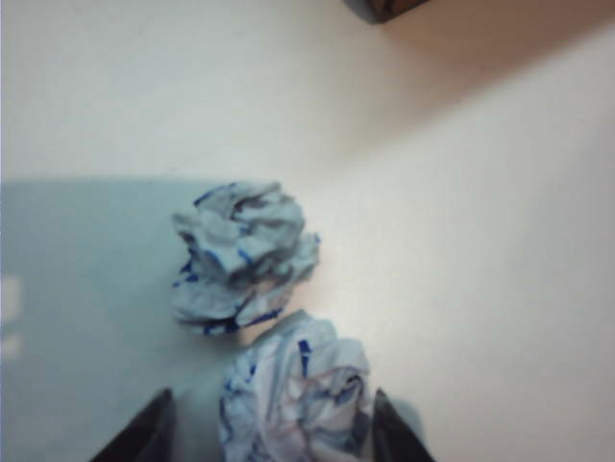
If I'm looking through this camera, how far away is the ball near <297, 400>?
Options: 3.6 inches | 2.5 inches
3.6 inches
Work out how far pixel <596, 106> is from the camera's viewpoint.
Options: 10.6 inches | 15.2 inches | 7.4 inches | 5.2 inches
5.2 inches
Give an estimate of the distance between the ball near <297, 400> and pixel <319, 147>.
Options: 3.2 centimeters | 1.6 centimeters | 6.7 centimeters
6.7 centimeters
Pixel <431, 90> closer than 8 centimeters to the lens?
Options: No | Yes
No
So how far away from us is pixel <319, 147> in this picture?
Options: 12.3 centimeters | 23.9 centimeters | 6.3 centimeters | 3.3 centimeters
12.3 centimeters
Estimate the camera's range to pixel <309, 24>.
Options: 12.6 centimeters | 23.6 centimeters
12.6 centimeters
